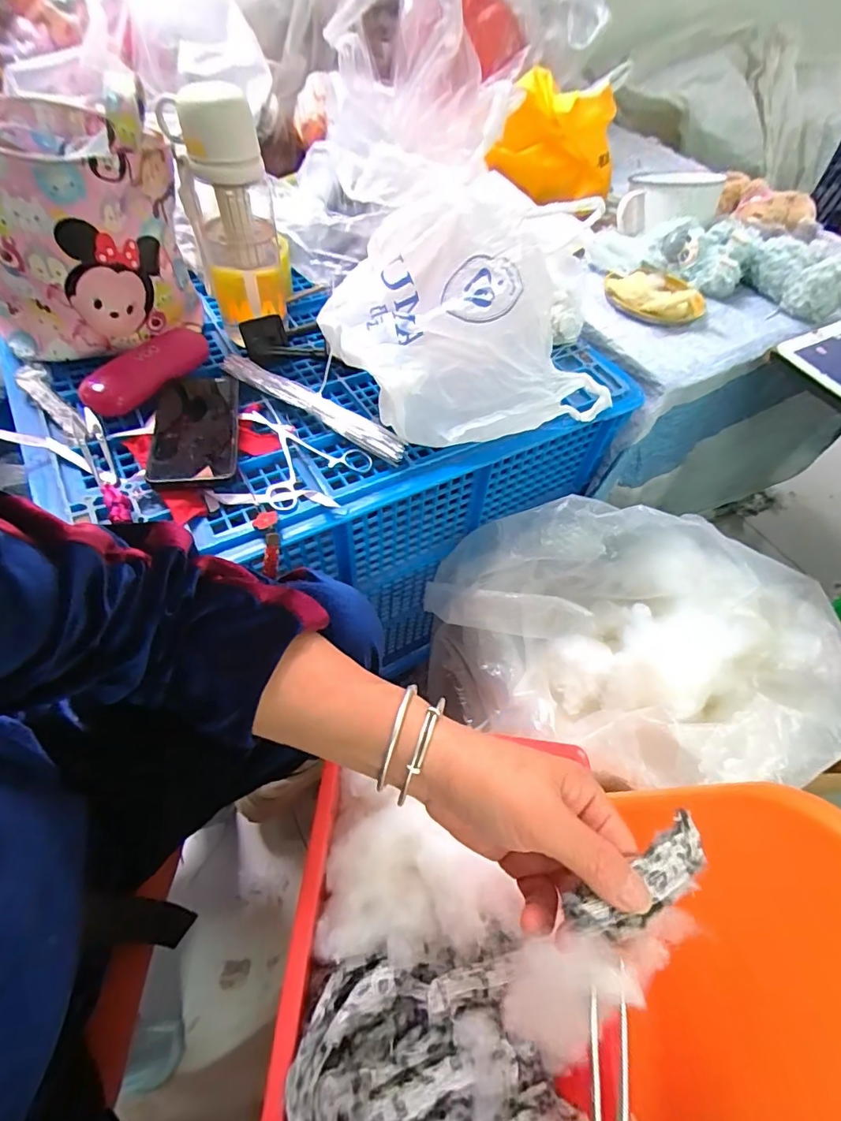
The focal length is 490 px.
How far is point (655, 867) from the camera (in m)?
0.24
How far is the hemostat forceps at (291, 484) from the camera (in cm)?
50.9
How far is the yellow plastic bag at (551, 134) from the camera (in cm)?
83.0
